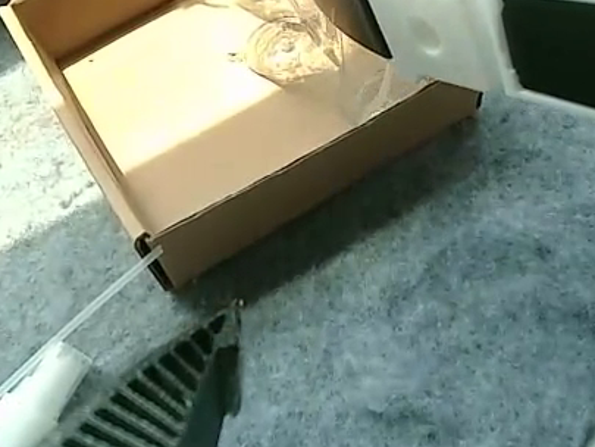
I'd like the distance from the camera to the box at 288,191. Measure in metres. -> Approx. 0.24m
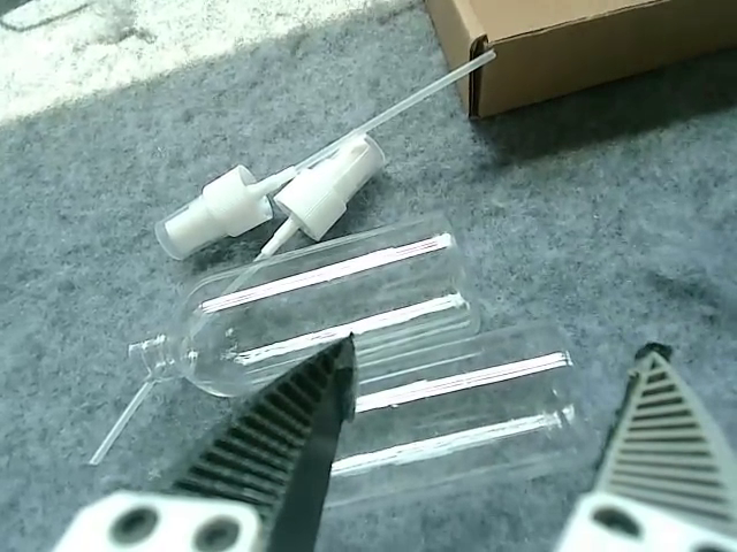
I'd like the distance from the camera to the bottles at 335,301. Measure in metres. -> Approx. 0.19m
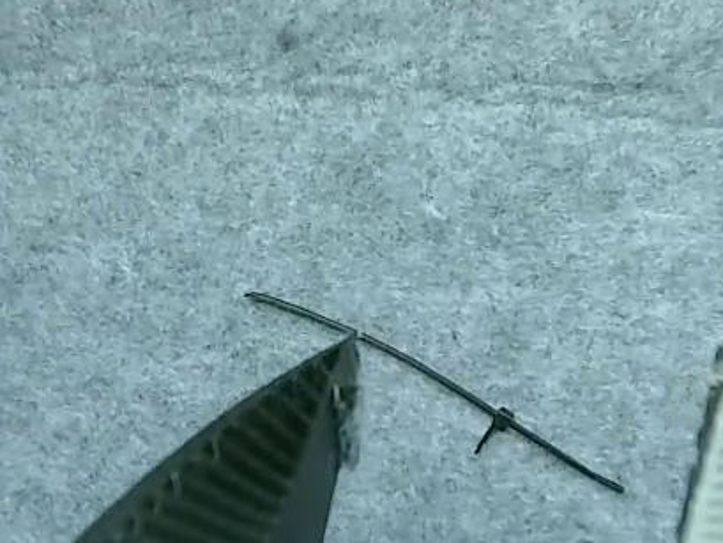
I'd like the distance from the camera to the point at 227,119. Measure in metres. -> Approx. 0.21m
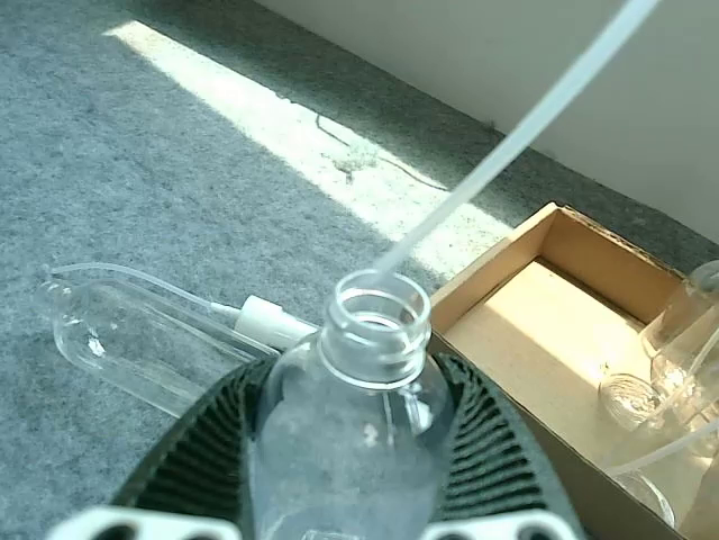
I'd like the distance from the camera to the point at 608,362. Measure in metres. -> Approx. 0.29m
